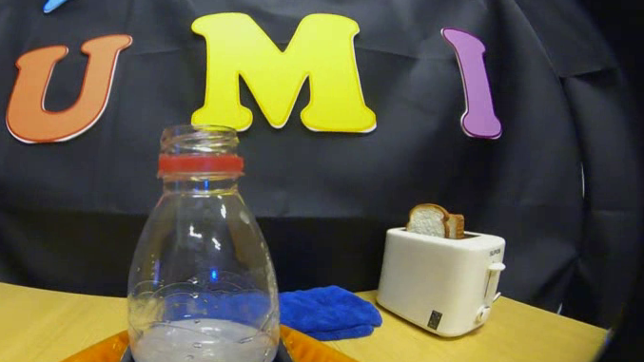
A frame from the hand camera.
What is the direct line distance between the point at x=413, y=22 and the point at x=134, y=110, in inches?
25.0 inches

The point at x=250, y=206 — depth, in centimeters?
47.1 centimeters

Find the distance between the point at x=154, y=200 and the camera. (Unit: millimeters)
431 millimeters

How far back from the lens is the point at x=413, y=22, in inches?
23.0 inches

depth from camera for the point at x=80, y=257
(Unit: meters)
0.386 meters

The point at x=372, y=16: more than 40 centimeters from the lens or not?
yes

